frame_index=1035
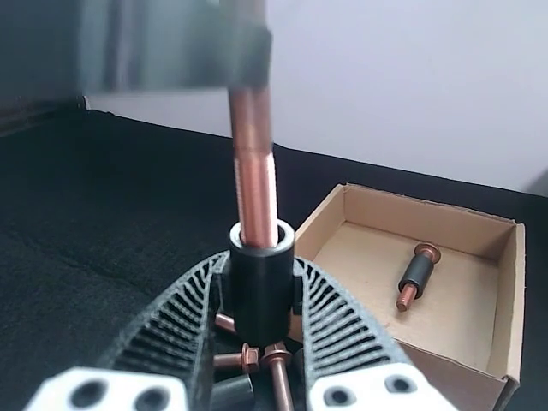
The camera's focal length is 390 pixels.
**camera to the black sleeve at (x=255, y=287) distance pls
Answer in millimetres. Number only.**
112

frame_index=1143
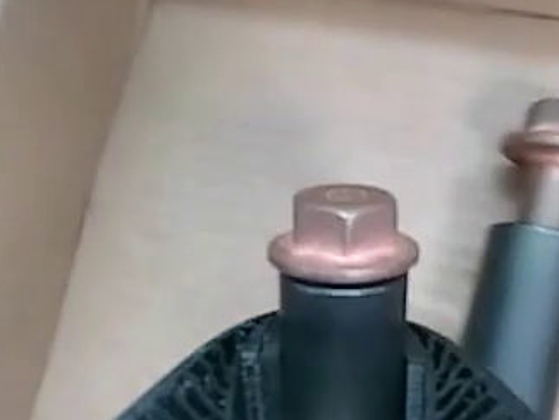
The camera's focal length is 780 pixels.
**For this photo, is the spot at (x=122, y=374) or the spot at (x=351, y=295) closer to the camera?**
spot at (x=351, y=295)

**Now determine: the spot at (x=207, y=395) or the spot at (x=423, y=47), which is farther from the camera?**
spot at (x=423, y=47)

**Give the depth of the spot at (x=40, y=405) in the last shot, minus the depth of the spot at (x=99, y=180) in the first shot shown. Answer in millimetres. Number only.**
-311

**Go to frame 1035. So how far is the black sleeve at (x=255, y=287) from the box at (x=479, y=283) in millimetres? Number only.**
254

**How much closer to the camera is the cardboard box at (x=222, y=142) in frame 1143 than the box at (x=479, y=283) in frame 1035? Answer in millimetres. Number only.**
138

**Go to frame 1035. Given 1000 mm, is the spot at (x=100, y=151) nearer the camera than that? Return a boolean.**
True

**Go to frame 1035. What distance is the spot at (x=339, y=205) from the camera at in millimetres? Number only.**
365

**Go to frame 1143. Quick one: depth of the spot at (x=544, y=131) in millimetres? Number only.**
130

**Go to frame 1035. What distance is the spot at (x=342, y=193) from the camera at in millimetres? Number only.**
364

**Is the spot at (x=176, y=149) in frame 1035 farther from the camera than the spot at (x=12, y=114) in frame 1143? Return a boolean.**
True

